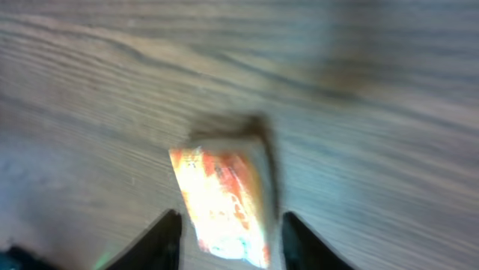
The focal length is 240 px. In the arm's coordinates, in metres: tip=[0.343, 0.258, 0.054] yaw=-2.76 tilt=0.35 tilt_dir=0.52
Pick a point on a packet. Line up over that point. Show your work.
Packet: pixel (225, 198)
Going straight down, the gripper lands at: (265, 161)
Error right in the image ≈ -0.016 m
Error up in the image ≈ -0.015 m
Image right, in the arm's axes = (cos(yaw), sin(yaw)) = (cos(-2.76), sin(-2.76)) = (-0.928, -0.372)
Image up, in the arm's axes = (-sin(yaw), cos(yaw)) = (0.372, -0.928)
Move = error right × image right + error up × image up = -0.016 × (-0.928, -0.372) + (-0.015) × (0.372, -0.928) = (0.009, 0.020) m
Target = tip + move = (0.343, 0.258) + (0.009, 0.020) = (0.352, 0.278) m
Distance to move = √(0.009² + 0.020²) = 0.022 m
Lined up already (within 0.02 m)? 0.022 ≥ 0.02, so no
